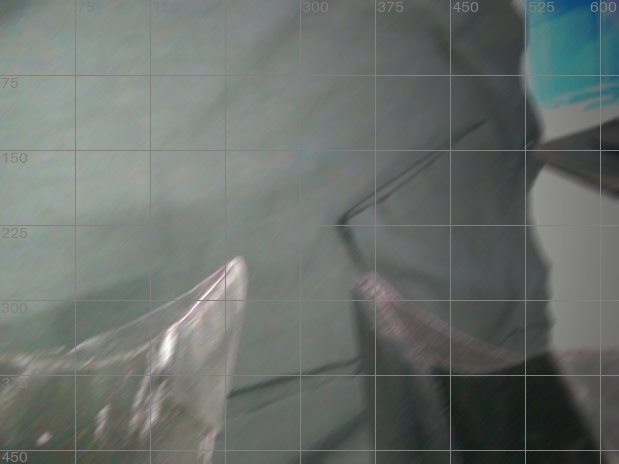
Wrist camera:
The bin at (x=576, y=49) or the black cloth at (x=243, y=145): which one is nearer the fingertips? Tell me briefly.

Looks like the black cloth.

